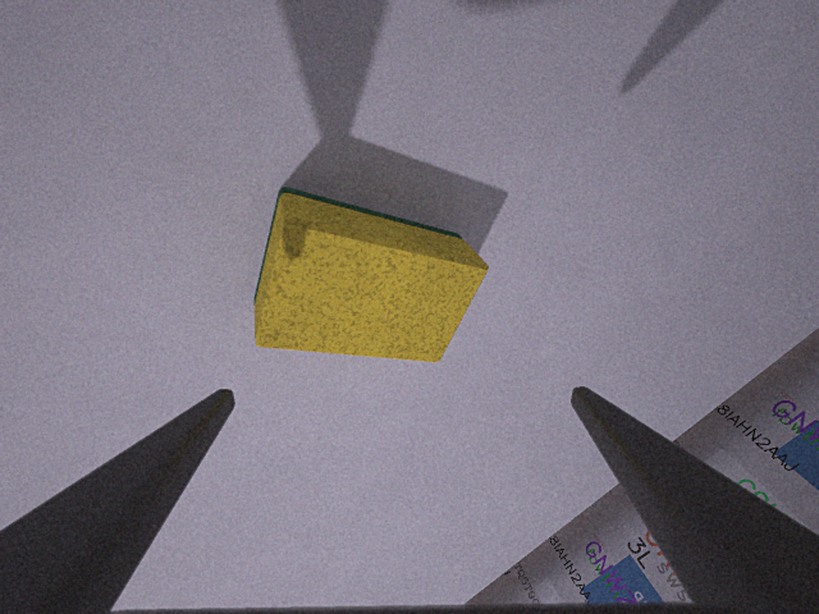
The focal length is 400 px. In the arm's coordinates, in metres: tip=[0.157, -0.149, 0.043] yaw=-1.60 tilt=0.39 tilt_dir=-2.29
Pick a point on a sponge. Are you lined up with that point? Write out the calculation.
Sponge: pixel (361, 282)
Where the gripper would land: (362, 296)
Gap right in the picture ≈ 0.000 m
Gap up in the picture ≈ 0.006 m
Picture right, in the arm's axes = (cos(yaw), sin(yaw)) = (cos(-1.60), sin(-1.60)) = (-0.029, -1.000)
Picture up, in the arm's axes = (-sin(yaw), cos(yaw)) = (1.000, -0.029)
Move = gap right × picture right + gap up × picture up = 0.000 × (-0.029, -1.000) + 0.006 × (1.000, -0.029) = (0.006, 0.000) m
New position = tip + move = (0.157, -0.149) + (0.006, 0.000) = (0.163, -0.149) m
Length of the move = √(0.006² + 0.000²) = 0.006 m
Lined up (within 0.02 m)? 0.006 < 0.02, so yes
